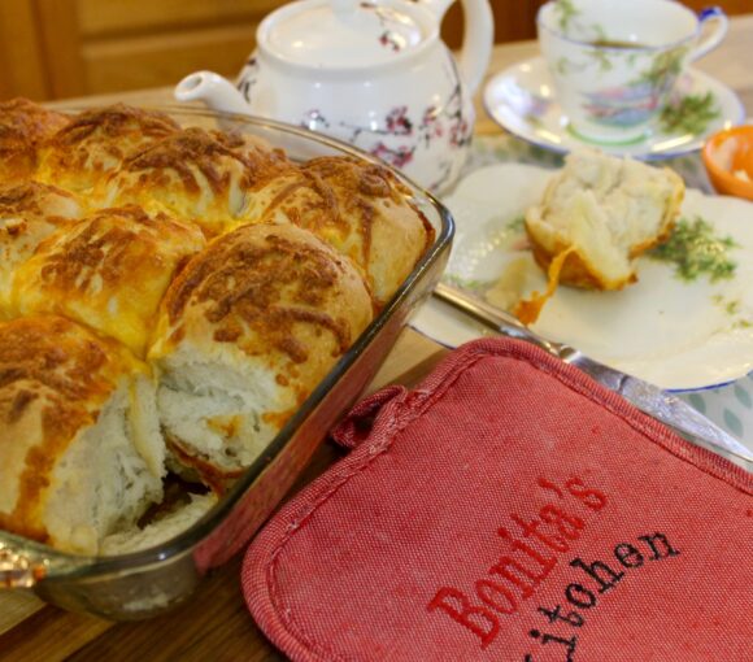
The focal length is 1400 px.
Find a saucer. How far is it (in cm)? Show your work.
Position in the image: (552, 127)
Opposite edges: (484, 104), (741, 120)
Size in the image = √((741 − 484)² + (120 − 104)²) = 257 px
Real size ≈ 14.2 cm
Depth = focal length × real size / size in the image = 1400 × 14.2 / 257 = 77.4 cm
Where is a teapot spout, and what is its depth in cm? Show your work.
Position in the image: (212, 92)
Opposite edges: (179, 82), (248, 105)
Size in the image = √((248 − 179)² + (105 − 82)²) = 73 px
Real size ≈ 3.2 cm
Depth = focal length × real size / size in the image = 1400 × 3.2 / 73 = 61.4 cm
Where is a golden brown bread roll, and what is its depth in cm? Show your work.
Position in the image: (251, 342)
Opposite edges: (178, 456), (316, 238)
Size in the image = √((316 − 178)² + (456 − 238)²) = 258 px
Real size ≈ 8.9 cm
Depth = focal length × real size / size in the image = 1400 × 8.9 / 258 = 48.3 cm
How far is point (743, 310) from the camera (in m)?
0.612
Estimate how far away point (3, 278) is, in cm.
50.9
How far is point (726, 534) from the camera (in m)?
0.495
